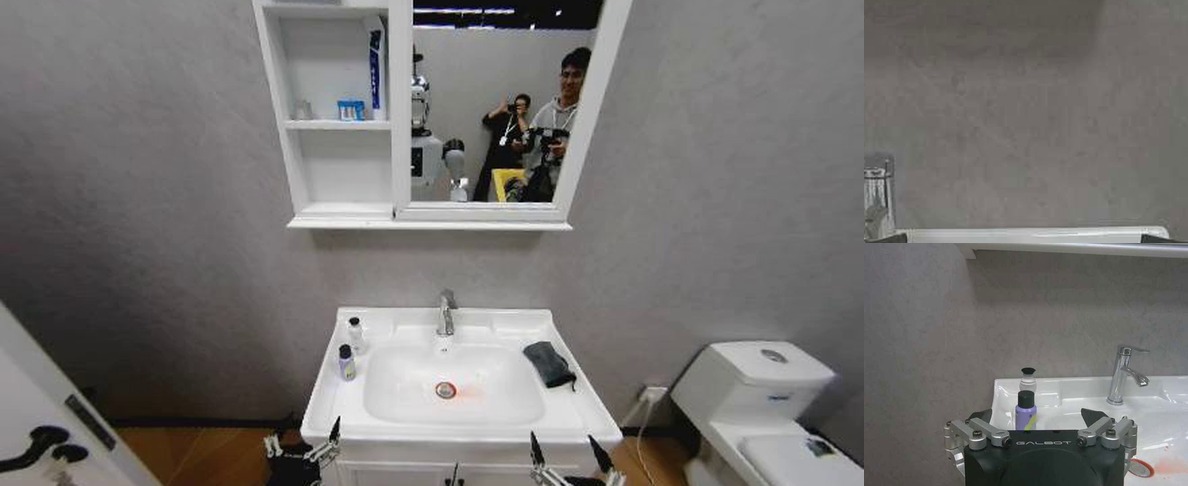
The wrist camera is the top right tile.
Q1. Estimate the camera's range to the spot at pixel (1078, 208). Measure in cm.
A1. 73.8 centimetres.

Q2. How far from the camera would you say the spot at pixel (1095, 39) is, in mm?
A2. Somewhere near 716 millimetres.

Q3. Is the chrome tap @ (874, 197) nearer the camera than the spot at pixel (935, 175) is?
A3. yes

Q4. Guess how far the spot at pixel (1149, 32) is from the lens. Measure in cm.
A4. Its depth is about 72.6 centimetres.

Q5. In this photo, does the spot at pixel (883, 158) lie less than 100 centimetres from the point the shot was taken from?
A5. yes

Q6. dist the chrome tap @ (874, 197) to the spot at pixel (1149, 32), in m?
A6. Around 0.448 metres.

